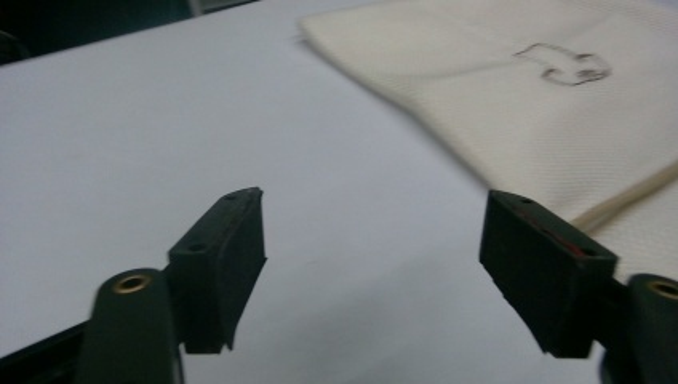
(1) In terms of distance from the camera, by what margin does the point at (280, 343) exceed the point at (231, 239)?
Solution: By about 2.8 in.
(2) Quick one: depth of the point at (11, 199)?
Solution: 8.0 in or so.
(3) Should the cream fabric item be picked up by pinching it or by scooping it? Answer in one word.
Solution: Pinching
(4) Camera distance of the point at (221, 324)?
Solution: 2.8 in, roughly.
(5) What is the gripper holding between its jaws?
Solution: Nothing, the jaws are empty
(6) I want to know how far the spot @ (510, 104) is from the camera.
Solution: About 9.9 in.
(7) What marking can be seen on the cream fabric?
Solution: It has a dark, curving line design on it.
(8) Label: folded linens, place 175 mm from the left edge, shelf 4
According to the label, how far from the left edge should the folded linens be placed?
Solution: 175 mm
